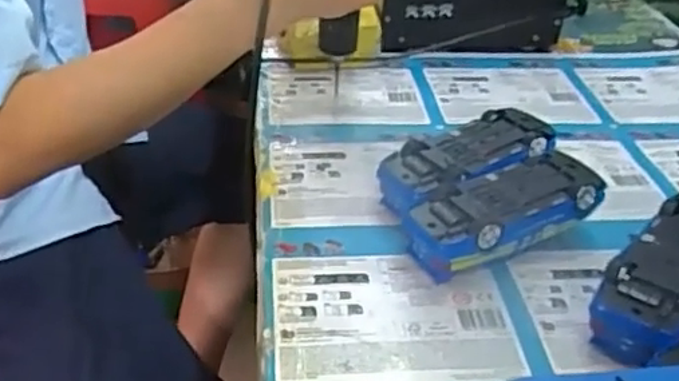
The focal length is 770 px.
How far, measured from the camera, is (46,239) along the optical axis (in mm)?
717

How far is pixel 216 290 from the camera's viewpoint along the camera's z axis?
1.07 metres

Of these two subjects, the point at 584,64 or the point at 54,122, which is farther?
the point at 584,64

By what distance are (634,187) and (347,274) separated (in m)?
0.24

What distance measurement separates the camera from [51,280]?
2.271 ft

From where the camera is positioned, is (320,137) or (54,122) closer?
(54,122)

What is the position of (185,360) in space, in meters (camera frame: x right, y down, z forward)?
(-0.148, 0.163, 0.738)

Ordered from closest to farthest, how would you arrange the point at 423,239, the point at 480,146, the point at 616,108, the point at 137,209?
the point at 423,239 < the point at 480,146 < the point at 616,108 < the point at 137,209

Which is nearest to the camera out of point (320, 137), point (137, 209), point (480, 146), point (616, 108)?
point (480, 146)

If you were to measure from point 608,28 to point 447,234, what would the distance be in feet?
1.62

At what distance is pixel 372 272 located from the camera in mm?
475

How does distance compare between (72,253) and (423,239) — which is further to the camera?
(72,253)

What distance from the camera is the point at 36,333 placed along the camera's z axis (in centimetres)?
67.2

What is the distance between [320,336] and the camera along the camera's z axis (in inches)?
16.86

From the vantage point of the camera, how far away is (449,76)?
2.362 ft

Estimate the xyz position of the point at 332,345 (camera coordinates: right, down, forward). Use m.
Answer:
(-0.004, 0.085, 0.423)

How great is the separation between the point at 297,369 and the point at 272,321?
0.04 m

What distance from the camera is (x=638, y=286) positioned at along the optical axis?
41.6 cm

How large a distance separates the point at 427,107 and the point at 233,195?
40.7cm

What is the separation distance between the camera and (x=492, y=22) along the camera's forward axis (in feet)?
2.46

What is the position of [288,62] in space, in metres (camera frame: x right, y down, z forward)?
(-0.048, -0.121, 0.722)

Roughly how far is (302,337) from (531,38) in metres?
0.46
